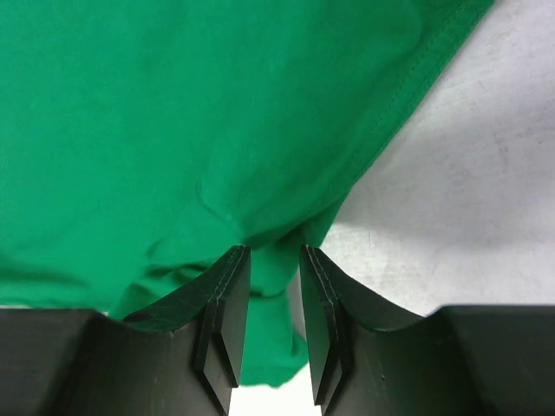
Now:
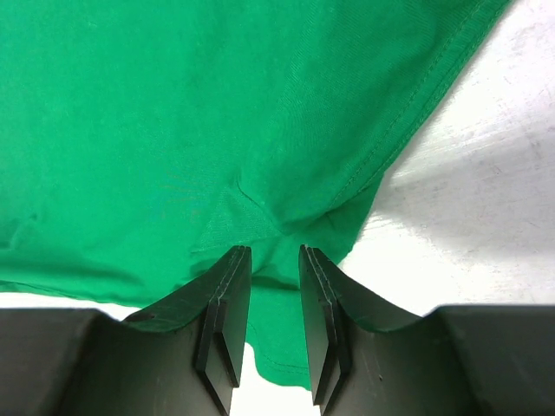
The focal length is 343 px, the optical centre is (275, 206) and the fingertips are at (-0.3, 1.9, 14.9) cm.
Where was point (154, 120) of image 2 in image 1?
[98, 107]
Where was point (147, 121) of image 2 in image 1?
[90, 109]
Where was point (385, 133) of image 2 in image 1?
[367, 136]
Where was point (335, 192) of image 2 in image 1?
[312, 200]
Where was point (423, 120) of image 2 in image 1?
[403, 122]
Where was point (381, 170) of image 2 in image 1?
[360, 174]
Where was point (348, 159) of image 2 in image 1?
[328, 165]
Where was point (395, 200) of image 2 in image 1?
[365, 201]
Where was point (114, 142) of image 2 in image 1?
[49, 130]
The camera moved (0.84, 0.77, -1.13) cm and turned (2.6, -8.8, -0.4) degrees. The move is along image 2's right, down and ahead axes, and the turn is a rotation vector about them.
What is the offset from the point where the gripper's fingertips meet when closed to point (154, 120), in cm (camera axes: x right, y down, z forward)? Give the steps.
Same point in image 1: (98, 107)
Lens distortion: small
Without the rotation = (98, 107) rotated by (-2.6, 8.8, 0.4) degrees = (162, 128)
Disparity in x = 162 − 154 = 8 px, too small to triangulate
Estimated depth ≈ 21.7 cm
Right of the camera = (x − centre x) × depth ÷ focal length = (154 − 275) × 21.7 ÷ 343 = -7.7 cm
Down from the camera = (y − centre y) × depth ÷ focal length = (120 − 206) × 21.7 ÷ 343 = -5.4 cm
From the fingertips = (right, down, depth) − fingertips = (-7.7, -5.4, 21.7) − (-0.3, 1.9, 14.9) = (-7.4, -7.3, 6.8) cm
Would closing now pinch that exact spot? no
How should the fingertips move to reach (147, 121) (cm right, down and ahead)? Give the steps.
Same point in image 1: (90, 109)
Lens distortion: small
Without the rotation = (90, 109) rotated by (-2.6, 8.8, 0.4) degrees = (155, 130)
Disparity in y = 130 − 121 = 9 px, too small to triangulate
Estimated depth ≈ 22.1 cm
Right of the camera = (x − centre x) × depth ÷ focal length = (147 − 275) × 22.1 ÷ 343 = -8.2 cm
Down from the camera = (y − centre y) × depth ÷ focal length = (121 − 206) × 22.1 ÷ 343 = -5.5 cm
From the fingertips = (right, down, depth) − fingertips = (-8.2, -5.5, 22.1) − (-0.3, 1.9, 14.9) = (-7.9, -7.4, 7.2) cm
Would closing now pinch that exact spot? no
